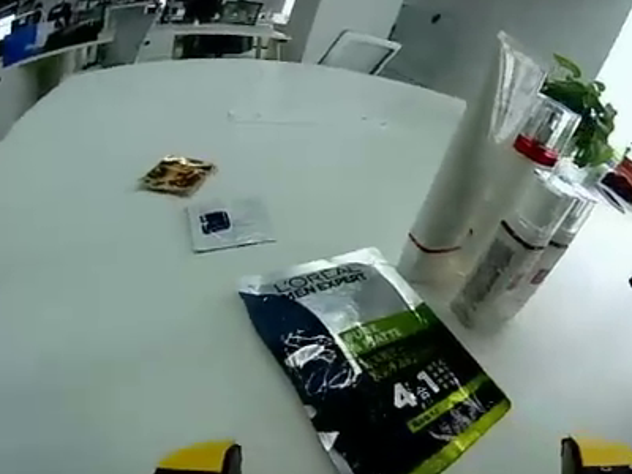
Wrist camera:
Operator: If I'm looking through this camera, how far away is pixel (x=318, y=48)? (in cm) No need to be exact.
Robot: 251 cm
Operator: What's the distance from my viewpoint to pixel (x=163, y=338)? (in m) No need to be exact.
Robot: 0.18 m
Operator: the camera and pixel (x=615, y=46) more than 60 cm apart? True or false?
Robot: true
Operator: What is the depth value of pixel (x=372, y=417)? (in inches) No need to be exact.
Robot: 6 in
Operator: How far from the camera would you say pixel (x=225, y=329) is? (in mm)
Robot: 188 mm
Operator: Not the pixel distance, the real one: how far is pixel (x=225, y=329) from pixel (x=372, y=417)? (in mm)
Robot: 98 mm
